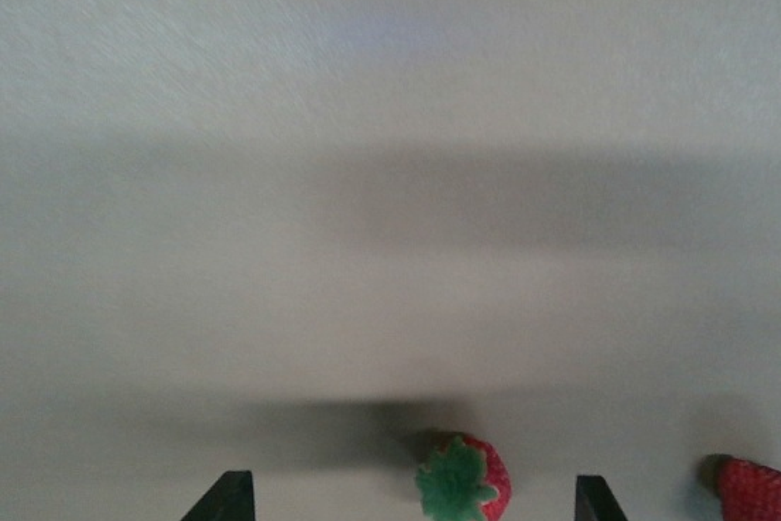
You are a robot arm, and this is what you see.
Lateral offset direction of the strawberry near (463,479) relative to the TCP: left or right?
Right.

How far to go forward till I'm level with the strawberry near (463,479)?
1.5 cm.

